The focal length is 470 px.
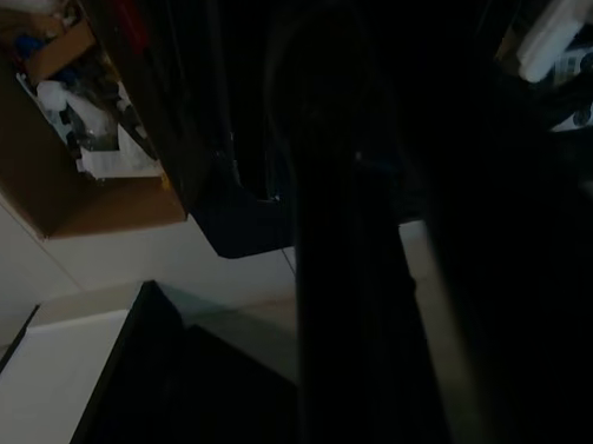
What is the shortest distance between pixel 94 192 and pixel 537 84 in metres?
0.76

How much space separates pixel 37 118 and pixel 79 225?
19.1cm

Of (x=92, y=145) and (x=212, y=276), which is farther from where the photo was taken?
(x=212, y=276)

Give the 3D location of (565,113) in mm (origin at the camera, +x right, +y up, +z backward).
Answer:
(409, 164, -732)

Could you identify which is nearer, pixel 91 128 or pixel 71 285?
pixel 91 128

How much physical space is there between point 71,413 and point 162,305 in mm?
321

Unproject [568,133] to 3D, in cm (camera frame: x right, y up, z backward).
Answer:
(46.1, 14.9, -81.3)

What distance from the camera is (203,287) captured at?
1.09 m

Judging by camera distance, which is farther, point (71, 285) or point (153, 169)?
point (71, 285)

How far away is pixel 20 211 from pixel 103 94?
22.6 cm

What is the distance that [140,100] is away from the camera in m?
0.62

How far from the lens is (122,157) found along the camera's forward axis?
743mm

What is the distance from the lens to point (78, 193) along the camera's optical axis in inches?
32.90

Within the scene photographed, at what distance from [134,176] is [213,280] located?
378 millimetres

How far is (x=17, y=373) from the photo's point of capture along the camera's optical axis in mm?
970

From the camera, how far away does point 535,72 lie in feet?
2.35

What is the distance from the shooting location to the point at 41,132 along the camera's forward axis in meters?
0.77

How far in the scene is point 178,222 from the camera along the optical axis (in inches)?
29.00

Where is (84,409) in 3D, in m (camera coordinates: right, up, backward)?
(-0.404, -0.356, -0.841)

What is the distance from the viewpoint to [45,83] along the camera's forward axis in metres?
0.69

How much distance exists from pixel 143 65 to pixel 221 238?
0.42 metres
